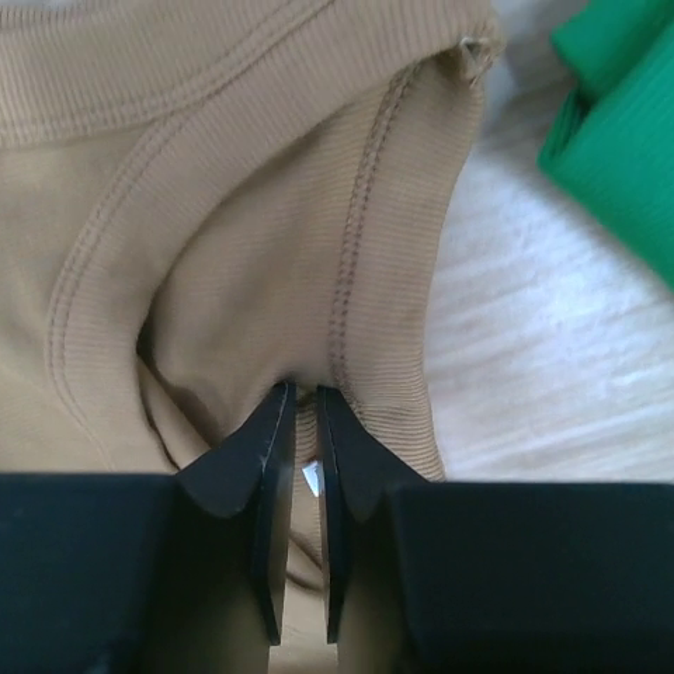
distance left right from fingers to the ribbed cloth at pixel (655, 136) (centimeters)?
5.9 centimetres right.
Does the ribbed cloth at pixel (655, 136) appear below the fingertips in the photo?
No.
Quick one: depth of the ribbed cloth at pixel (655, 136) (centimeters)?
9.0 centimetres.
